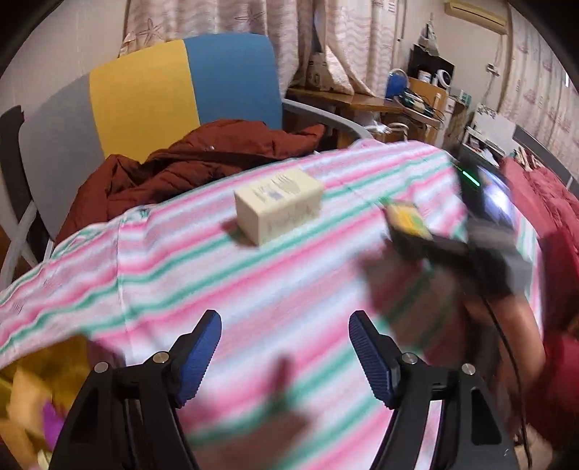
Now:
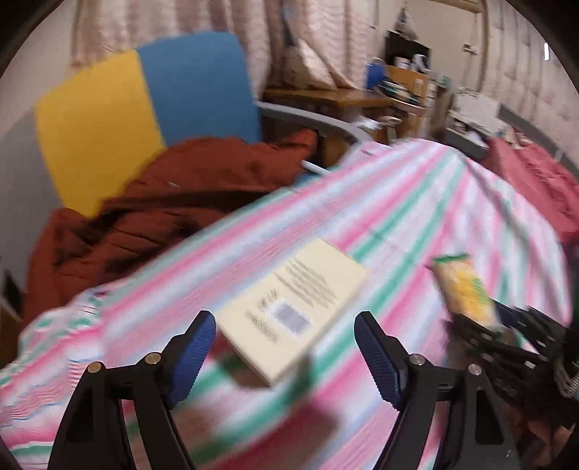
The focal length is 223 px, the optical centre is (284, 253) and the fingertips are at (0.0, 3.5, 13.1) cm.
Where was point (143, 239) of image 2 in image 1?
[184, 180]
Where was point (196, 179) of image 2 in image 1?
[227, 144]
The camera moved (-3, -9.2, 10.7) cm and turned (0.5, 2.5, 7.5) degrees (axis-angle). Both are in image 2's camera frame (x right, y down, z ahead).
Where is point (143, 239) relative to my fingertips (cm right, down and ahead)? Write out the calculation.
Match in image 1: (184, 180)
Lens distortion: too large to triangulate
Depth by eye ≈ 26.9 cm
Right of the camera ≈ -19.8 cm
Down from the camera ≈ -2.0 cm
Offset = (right, down, depth) − fingertips = (-19.8, -2.0, 26.9) − (0.0, 3.5, 13.1) = (-19.8, -5.5, 13.8) cm
Between the fingers? no
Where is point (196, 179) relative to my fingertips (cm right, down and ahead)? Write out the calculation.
Match in image 1: (227, 144)
Lens distortion: too large to triangulate
Depth by eye ≈ 30.4 cm
Right of the camera ≈ -13.2 cm
Down from the camera ≈ -11.2 cm
Offset = (right, down, depth) − fingertips = (-13.2, -11.2, 30.4) − (0.0, 3.5, 13.1) = (-13.2, -14.7, 17.3) cm
Between the fingers? no
